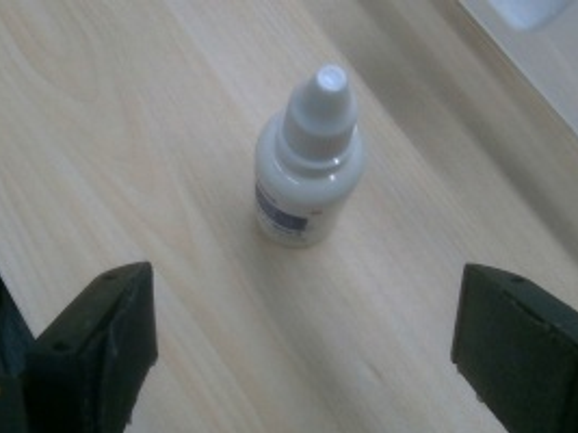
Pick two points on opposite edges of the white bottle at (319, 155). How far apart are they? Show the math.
Real size ≈ 2.8 cm
Opposite edges: (256, 155), (362, 155)
Size in pixels = 362 - 256 = 106 px
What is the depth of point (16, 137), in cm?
18.1
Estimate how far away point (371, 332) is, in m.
0.167
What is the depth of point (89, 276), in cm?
16.9
